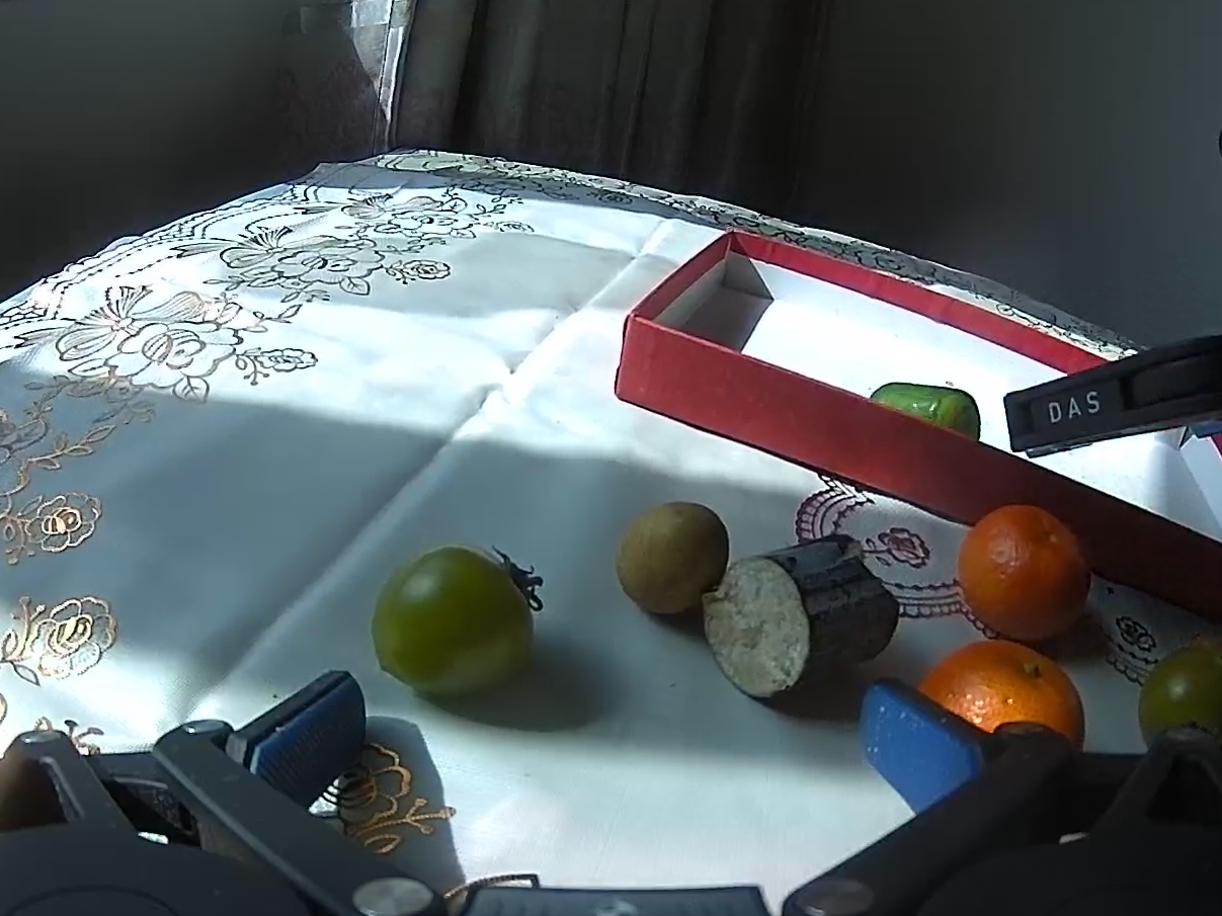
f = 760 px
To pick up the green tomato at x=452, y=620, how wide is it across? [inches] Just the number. 1.4
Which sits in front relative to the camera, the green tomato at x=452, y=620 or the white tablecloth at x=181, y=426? green tomato
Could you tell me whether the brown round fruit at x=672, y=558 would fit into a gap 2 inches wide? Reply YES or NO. YES
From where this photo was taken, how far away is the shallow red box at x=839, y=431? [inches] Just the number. 10.2
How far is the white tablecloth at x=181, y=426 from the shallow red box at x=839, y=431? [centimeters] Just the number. 23.1
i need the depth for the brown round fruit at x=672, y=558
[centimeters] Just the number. 18.6
